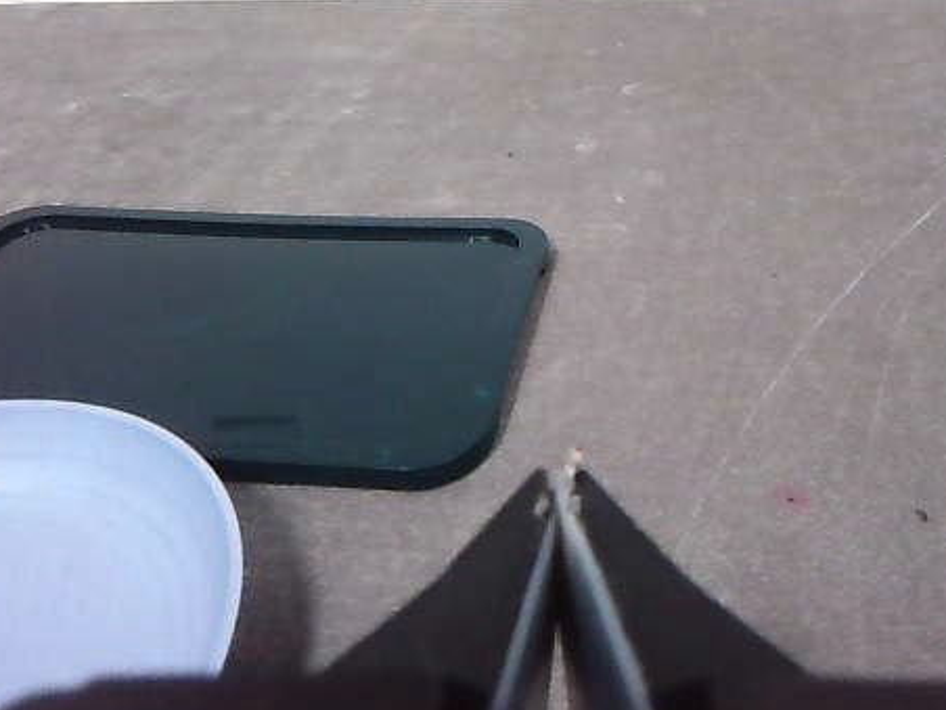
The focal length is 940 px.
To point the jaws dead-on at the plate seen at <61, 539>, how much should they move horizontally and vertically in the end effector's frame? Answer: 5.8 in left, 3.7 in down
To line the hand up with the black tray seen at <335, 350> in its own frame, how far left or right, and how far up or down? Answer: 3.3 in left, 2.7 in down
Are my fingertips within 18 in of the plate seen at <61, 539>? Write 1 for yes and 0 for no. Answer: 1
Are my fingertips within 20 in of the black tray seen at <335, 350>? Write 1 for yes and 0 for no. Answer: 1
